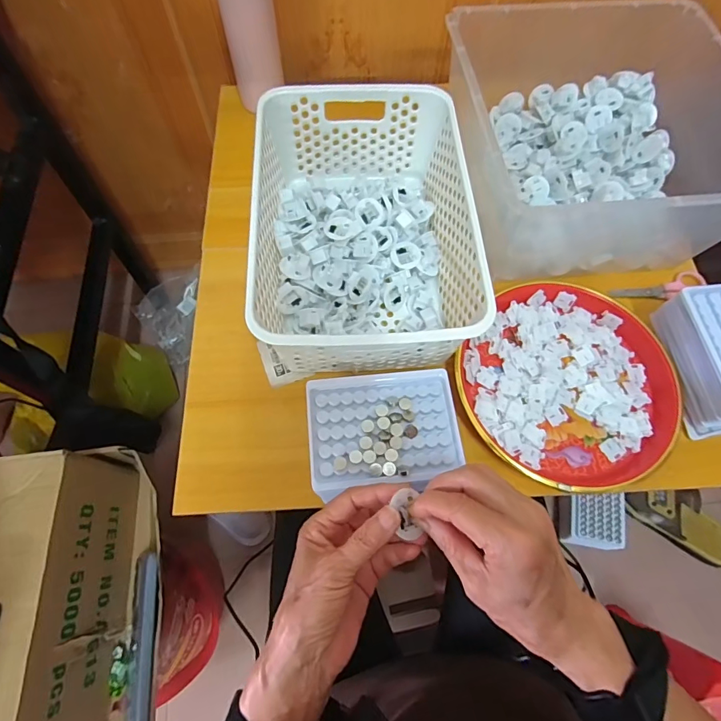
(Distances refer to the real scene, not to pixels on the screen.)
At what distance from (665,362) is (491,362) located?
0.174 m

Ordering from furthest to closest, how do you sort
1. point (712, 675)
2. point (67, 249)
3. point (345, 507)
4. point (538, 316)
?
1. point (67, 249)
2. point (712, 675)
3. point (538, 316)
4. point (345, 507)

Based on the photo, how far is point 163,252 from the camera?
3.447ft

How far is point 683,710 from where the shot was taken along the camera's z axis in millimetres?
250

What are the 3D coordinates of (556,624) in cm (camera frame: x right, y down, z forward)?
(10.8, 14.6, 23.8)

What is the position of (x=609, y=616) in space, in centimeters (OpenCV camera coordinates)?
(15.5, 15.9, 26.6)

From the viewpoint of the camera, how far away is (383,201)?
49.5 centimetres

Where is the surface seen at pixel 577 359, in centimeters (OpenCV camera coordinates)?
(23.1, -0.1, 45.5)

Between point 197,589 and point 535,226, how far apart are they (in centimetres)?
69.7

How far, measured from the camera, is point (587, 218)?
0.493m

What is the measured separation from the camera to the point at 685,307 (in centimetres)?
42.6

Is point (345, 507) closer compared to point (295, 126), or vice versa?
point (345, 507)

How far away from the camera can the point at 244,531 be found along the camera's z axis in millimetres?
848

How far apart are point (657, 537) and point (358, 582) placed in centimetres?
81.5

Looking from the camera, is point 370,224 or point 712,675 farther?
point 712,675

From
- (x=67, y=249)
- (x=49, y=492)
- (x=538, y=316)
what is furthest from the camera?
(x=67, y=249)

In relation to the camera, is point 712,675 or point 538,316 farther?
point 712,675

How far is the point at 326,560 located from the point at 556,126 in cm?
56.4

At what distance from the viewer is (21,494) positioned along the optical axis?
390 millimetres

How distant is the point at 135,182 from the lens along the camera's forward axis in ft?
2.805

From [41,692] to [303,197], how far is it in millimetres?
517

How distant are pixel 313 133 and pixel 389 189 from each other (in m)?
0.108

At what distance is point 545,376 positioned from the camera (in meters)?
0.441
